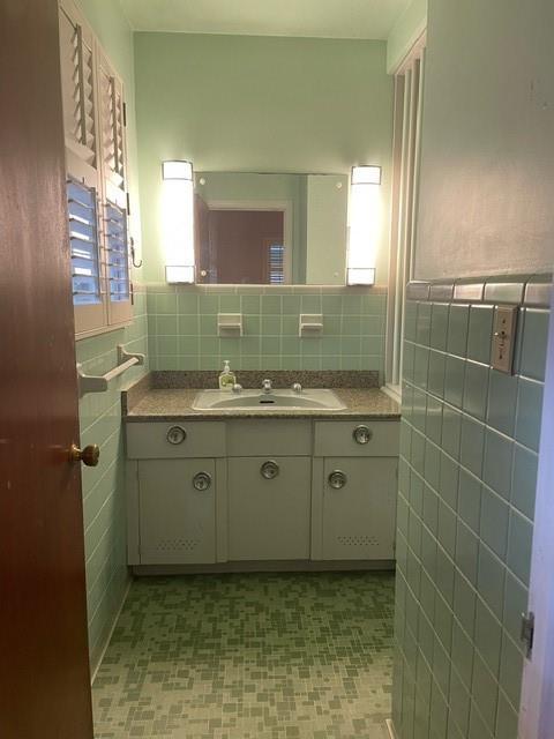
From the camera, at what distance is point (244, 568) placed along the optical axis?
2436mm

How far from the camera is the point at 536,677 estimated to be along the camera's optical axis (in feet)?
2.42

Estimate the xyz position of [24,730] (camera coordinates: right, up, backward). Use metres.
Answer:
(-0.40, -0.58, -0.84)

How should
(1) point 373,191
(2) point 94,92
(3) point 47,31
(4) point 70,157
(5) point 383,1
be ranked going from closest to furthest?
(3) point 47,31, (4) point 70,157, (2) point 94,92, (5) point 383,1, (1) point 373,191

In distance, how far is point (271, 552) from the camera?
93.0 inches

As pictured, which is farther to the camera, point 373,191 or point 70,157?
point 373,191

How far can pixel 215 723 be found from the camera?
5.32 ft

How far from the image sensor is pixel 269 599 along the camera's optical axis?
2244 millimetres

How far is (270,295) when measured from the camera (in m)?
2.66

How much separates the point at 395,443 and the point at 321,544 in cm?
56

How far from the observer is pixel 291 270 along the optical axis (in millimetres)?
2641

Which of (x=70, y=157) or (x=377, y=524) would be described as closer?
(x=70, y=157)

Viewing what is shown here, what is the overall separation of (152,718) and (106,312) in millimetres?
1294

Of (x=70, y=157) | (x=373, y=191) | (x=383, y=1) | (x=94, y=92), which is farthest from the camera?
(x=373, y=191)

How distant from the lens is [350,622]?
6.88ft

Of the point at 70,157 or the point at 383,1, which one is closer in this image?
the point at 70,157

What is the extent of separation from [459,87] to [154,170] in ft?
5.90

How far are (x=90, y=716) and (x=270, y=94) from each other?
8.28ft

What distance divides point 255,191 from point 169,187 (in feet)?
1.37

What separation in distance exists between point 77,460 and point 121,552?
125cm

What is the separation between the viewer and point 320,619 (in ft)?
6.95

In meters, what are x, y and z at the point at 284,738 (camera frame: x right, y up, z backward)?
(0.02, -1.10, -1.57)

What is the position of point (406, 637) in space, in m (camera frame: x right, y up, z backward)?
(0.34, -0.71, -1.39)
